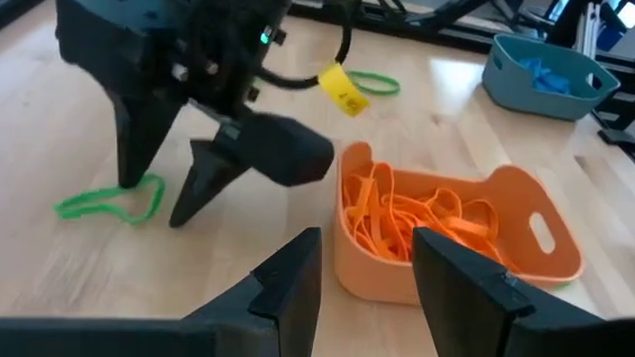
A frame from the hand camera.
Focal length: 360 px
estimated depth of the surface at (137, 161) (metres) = 0.254
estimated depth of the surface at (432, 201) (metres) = 0.268
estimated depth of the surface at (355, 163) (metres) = 0.259
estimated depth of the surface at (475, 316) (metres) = 0.067
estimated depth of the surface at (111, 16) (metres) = 0.155
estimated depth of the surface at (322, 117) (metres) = 0.373
